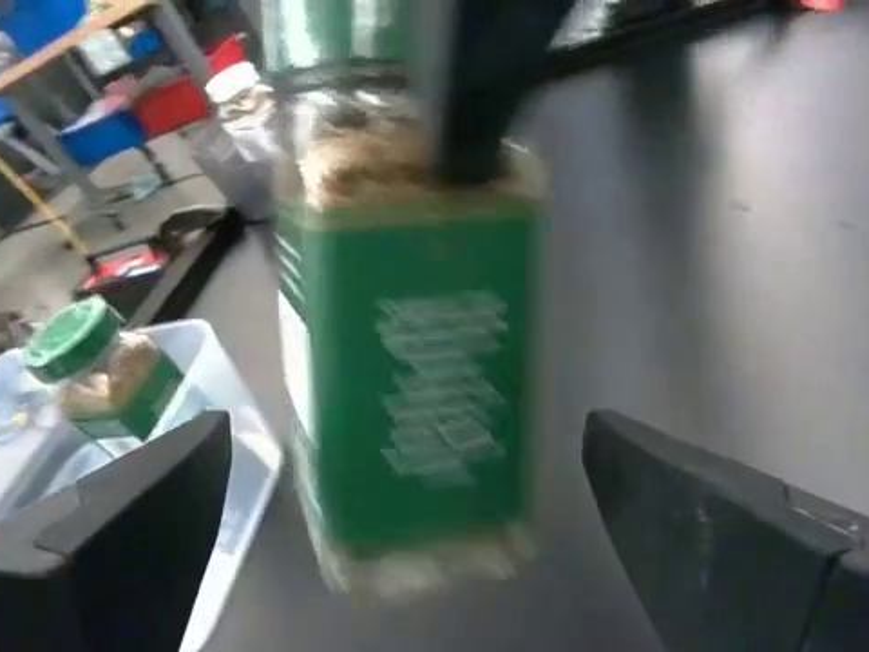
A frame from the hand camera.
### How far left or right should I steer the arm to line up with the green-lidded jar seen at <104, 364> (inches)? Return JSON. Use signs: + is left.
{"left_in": 4.9}

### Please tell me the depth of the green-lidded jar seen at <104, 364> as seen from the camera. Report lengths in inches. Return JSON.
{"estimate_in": 10.3}

